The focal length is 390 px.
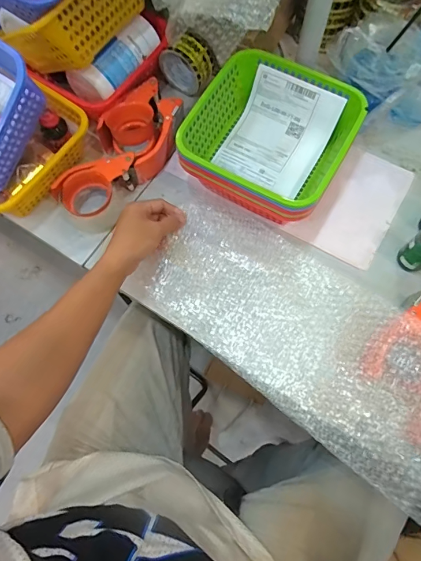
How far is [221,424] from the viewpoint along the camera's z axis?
124.1 centimetres

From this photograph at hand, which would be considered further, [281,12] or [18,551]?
[281,12]

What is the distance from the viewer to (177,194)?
66.9 cm

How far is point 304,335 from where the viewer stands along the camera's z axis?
0.550 m

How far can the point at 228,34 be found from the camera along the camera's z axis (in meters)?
0.476

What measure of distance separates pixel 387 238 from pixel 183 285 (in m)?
0.333

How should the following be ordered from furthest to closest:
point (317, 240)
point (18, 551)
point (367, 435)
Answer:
point (317, 240) → point (367, 435) → point (18, 551)

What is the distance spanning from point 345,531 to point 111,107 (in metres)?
0.719

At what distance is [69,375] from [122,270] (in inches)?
5.54

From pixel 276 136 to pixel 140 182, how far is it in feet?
0.787

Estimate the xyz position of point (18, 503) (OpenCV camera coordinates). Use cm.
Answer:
(-22.9, 26.7, 46.9)

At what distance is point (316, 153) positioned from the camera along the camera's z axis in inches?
24.88

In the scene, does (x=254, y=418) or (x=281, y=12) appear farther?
(x=254, y=418)

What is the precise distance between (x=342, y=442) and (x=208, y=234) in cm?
33.9

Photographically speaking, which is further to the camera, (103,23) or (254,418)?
(254,418)

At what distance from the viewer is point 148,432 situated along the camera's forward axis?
580 mm

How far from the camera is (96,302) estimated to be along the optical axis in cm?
48.3

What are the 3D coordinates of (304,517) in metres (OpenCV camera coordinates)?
(0.125, 0.316, 0.522)

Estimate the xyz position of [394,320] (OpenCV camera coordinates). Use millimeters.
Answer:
(241, 52, 512)

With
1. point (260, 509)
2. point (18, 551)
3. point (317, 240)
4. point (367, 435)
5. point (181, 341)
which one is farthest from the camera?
point (181, 341)

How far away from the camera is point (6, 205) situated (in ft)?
1.920

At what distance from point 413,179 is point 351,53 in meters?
0.224

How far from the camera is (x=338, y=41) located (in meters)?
0.582
